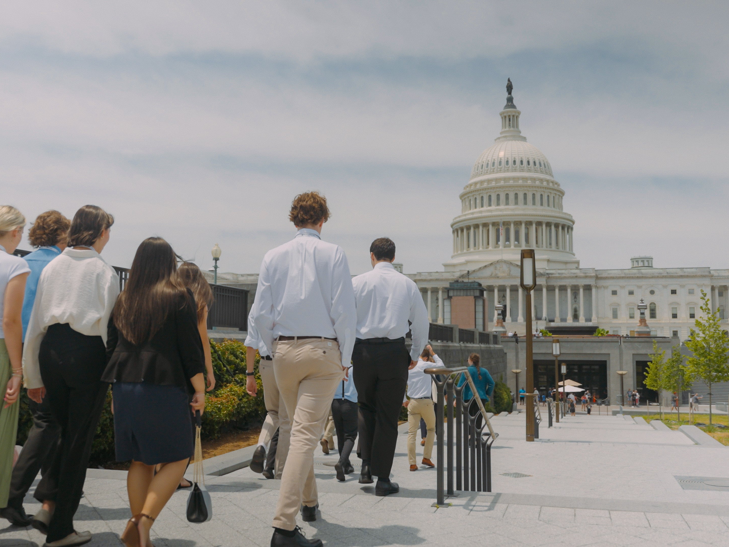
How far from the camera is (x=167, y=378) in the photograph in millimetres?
4283

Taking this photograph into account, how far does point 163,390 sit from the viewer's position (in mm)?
4306

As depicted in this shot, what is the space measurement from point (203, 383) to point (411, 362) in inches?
100

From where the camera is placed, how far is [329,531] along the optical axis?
5079mm

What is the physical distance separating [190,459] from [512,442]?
33.2 ft

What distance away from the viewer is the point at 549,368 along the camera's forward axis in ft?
227

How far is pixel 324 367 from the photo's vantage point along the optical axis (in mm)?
4785

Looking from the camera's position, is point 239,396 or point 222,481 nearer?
point 222,481

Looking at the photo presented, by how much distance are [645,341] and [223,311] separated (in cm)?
5723

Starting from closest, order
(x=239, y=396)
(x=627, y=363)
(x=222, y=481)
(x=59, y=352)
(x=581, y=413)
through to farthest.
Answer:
1. (x=59, y=352)
2. (x=222, y=481)
3. (x=239, y=396)
4. (x=581, y=413)
5. (x=627, y=363)

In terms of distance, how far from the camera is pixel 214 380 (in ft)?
17.9

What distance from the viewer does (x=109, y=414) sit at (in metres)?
8.53

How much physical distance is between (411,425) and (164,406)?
17.3 ft

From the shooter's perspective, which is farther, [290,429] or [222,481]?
[222,481]

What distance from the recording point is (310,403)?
4741 mm

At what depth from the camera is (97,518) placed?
17.4 feet

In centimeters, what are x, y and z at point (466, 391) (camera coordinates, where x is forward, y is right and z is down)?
(1255, 187, 216)

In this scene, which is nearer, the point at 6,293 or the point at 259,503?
the point at 6,293

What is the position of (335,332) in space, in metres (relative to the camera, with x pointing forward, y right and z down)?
(4.92, -0.21, 0.42)

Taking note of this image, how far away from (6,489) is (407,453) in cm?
702

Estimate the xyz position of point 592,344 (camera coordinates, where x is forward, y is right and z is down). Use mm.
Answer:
(65068, 21546, 6729)

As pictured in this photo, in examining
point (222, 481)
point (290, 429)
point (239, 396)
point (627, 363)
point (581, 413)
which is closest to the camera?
point (290, 429)

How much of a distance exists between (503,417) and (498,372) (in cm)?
2127
